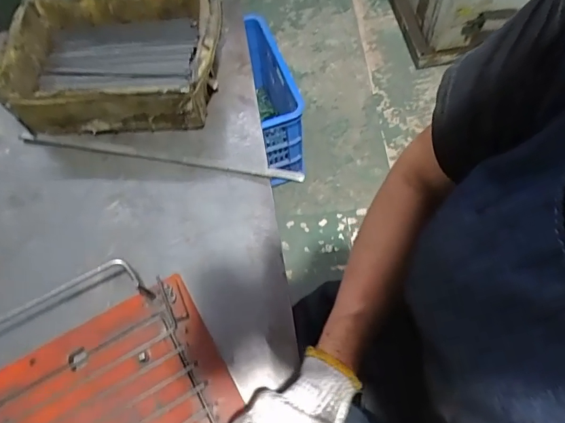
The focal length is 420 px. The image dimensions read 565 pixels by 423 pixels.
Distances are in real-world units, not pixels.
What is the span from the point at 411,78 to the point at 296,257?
0.751 m

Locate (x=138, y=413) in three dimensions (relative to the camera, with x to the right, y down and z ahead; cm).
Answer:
(-12.7, 18.0, 37.4)

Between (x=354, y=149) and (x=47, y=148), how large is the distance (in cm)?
96.1

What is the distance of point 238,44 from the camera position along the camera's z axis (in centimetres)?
59.5

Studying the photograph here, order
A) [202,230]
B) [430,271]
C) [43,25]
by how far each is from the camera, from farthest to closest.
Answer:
[43,25] > [202,230] > [430,271]

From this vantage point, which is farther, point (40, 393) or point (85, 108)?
point (85, 108)

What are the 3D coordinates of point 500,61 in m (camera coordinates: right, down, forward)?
(0.141, -0.097, 0.274)

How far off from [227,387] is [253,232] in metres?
0.160

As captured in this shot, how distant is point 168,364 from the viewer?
0.393m

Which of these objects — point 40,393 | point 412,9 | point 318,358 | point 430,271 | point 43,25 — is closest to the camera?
point 430,271

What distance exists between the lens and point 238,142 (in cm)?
52.2

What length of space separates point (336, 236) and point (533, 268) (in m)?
1.000

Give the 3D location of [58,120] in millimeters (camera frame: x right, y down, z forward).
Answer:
(-268, -109, 507)

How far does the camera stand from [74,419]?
0.373 m

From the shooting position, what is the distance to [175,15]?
56.9cm

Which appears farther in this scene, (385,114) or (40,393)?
(385,114)

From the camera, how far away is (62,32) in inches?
22.60

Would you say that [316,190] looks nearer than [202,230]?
No

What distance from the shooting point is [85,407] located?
378 millimetres

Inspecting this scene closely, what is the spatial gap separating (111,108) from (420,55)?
120.1 centimetres

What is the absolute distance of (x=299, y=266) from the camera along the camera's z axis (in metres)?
1.199

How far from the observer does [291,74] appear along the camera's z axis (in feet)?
4.612

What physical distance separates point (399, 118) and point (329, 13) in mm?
563
